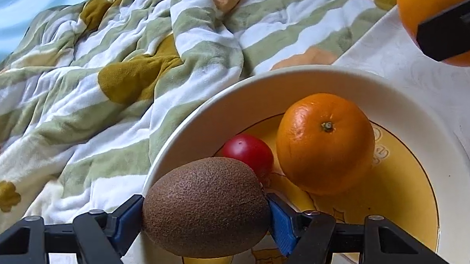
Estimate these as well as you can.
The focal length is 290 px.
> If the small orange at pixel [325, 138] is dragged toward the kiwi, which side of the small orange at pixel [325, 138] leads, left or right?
left
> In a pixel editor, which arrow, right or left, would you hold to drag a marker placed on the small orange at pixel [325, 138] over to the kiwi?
left
